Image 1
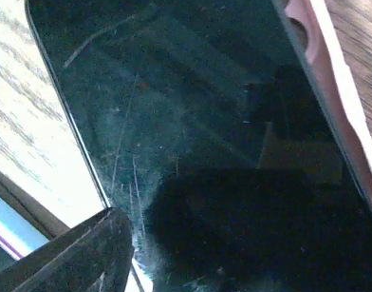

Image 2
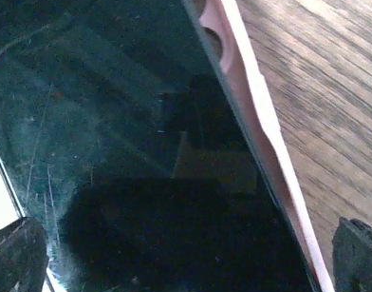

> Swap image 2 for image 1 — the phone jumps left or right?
right
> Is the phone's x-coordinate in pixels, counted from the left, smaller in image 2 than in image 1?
yes
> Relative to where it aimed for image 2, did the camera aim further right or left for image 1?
left
